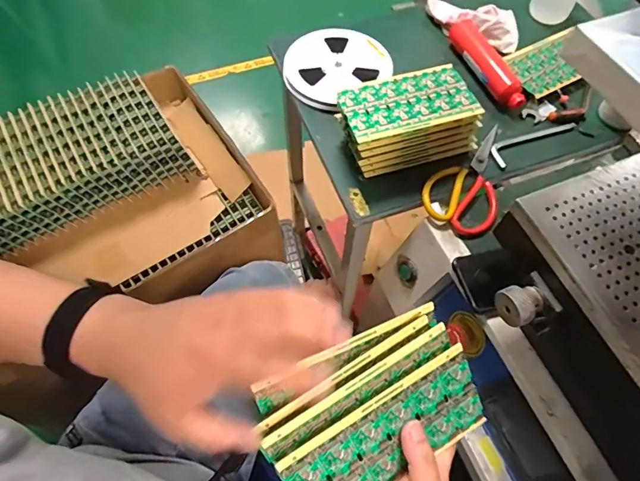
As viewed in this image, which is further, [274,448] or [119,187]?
[119,187]

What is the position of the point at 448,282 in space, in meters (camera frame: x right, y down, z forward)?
(0.188, 0.061, 0.617)

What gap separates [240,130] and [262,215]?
103.5 cm

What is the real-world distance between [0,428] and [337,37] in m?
0.69

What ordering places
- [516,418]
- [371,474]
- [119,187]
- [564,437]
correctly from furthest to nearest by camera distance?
[119,187] > [516,418] > [564,437] > [371,474]

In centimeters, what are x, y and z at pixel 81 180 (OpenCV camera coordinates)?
(-34.4, -8.6, 61.0)

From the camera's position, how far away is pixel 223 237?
589 mm

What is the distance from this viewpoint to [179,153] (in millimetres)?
667

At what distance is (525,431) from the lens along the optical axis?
54.0 centimetres

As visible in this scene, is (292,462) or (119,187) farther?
(119,187)

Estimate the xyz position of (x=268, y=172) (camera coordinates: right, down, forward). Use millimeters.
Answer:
(-172, -228, 1418)

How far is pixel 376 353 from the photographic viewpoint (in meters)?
0.37

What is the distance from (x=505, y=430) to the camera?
567 millimetres

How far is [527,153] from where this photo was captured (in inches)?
25.18

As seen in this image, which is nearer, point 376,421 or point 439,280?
point 376,421

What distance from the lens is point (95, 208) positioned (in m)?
0.67

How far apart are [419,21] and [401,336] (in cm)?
67.4

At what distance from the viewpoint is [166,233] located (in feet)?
2.19

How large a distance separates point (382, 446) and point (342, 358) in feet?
0.26

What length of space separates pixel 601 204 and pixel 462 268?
18.9 centimetres

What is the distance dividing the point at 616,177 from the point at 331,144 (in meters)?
0.38

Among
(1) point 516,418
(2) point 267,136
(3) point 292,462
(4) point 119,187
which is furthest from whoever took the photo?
(2) point 267,136

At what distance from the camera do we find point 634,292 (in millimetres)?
342
